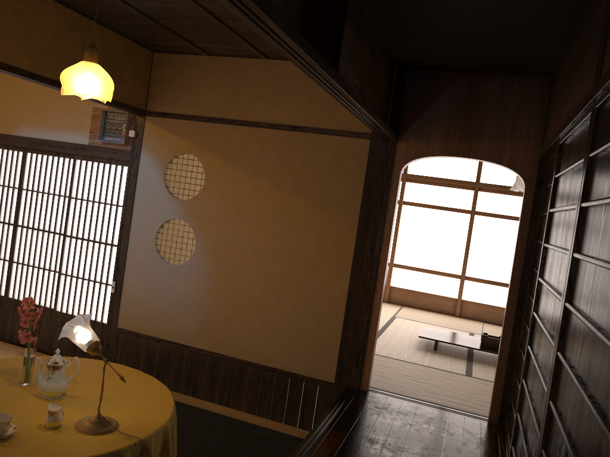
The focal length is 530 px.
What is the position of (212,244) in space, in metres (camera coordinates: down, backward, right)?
(0.27, -4.67, -0.81)

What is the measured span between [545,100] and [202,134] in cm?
281

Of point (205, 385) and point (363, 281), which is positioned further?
point (205, 385)

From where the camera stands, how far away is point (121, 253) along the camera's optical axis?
4962 mm

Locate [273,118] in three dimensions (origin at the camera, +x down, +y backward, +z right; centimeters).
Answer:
(-81, -451, -27)

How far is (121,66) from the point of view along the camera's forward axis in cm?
451

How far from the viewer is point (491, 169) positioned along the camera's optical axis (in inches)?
473

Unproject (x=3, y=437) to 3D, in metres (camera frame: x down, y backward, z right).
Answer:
(0.95, -2.23, -1.27)

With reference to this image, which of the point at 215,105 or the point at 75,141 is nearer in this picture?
the point at 215,105

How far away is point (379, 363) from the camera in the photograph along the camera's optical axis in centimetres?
504

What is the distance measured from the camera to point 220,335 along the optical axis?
182 inches

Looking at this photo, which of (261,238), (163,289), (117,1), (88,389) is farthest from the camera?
(163,289)

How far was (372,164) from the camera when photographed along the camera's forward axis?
13.9 ft

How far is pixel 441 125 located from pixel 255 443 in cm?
281

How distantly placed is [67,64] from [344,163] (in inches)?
88.4

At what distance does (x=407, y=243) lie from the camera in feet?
40.4

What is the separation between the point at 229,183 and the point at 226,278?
836 mm

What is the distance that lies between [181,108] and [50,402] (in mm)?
2865

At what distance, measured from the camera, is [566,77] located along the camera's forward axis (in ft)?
10.0

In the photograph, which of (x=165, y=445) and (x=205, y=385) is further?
(x=205, y=385)

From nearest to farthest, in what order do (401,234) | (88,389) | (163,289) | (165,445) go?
(165,445) → (88,389) → (163,289) → (401,234)

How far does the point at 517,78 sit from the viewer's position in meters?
3.90

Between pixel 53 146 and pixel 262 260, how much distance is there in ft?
8.14
